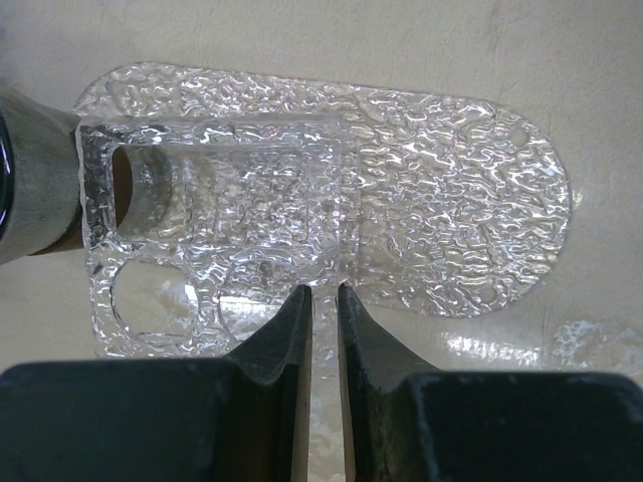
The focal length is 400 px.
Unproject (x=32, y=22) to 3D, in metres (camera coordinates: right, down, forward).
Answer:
(-0.180, -0.136, 0.237)

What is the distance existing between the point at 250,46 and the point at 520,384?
0.232 m

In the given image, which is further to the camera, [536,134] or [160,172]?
[160,172]

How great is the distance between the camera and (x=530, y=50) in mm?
199

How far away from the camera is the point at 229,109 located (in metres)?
0.224

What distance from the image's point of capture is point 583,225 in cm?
20.4

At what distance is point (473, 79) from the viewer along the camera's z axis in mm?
205

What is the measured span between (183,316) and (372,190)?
5.43 inches

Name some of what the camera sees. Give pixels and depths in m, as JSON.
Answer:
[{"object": "brownish cup", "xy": [40, 191], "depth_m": 0.137}, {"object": "tray", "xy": [422, 181], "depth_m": 0.213}]

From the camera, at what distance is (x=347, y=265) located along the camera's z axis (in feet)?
0.734

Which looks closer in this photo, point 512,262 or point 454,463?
point 454,463

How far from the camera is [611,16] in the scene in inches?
7.57

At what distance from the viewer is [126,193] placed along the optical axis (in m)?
0.190

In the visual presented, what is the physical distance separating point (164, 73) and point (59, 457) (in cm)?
24.2

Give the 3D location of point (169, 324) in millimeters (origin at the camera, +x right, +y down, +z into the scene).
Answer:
(-100, 48, 245)

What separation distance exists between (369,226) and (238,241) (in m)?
0.076

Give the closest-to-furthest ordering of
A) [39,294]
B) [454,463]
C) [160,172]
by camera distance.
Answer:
[454,463]
[160,172]
[39,294]

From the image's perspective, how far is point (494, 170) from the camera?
0.679ft
